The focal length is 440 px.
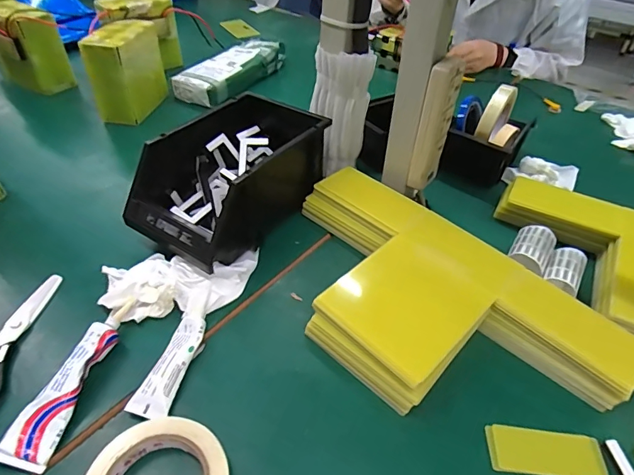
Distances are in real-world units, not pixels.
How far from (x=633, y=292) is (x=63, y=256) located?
2.299 ft

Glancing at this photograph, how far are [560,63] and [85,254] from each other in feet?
3.553

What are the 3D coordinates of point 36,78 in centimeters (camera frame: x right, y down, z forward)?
(-55.3, -31.3, 85.8)

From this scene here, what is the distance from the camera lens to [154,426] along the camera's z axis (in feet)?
1.246

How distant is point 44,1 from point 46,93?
0.614 metres

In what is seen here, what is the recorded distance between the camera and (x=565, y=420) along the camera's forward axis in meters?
0.423

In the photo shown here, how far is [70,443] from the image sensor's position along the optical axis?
387 millimetres

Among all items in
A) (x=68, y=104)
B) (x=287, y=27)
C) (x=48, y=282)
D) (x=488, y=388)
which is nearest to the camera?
(x=488, y=388)

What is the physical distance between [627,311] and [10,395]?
2.181ft

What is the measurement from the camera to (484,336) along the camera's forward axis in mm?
480

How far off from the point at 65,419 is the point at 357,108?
487 mm

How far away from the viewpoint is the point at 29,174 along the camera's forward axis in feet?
2.204

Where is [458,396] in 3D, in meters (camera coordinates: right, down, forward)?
(0.142, 0.160, 0.438)

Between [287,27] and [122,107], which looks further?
[287,27]

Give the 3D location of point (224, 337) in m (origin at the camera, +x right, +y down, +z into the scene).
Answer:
(-0.101, 0.109, 0.475)

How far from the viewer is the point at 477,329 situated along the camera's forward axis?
1.578 feet

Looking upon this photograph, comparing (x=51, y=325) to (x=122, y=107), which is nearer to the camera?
(x=51, y=325)

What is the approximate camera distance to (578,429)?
41.6cm

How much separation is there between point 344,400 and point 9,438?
11.81 inches

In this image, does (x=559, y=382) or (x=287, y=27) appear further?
(x=287, y=27)

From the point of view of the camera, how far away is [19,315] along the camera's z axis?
479mm

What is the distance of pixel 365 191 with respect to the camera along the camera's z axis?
0.591 meters

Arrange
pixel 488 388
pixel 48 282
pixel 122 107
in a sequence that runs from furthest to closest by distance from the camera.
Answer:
pixel 122 107 > pixel 48 282 > pixel 488 388
